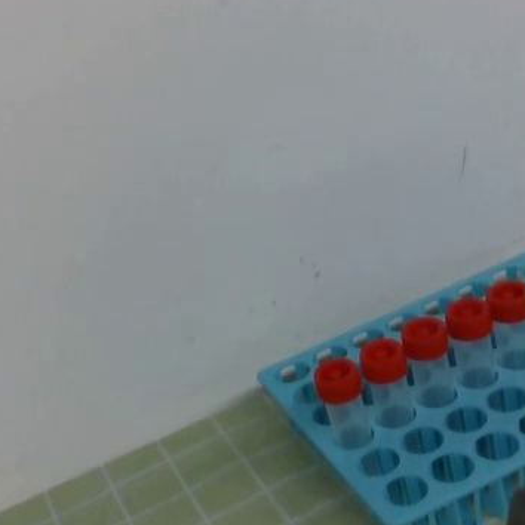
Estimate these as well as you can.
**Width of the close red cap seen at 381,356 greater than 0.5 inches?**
yes

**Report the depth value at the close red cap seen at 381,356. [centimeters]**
59.3 centimeters

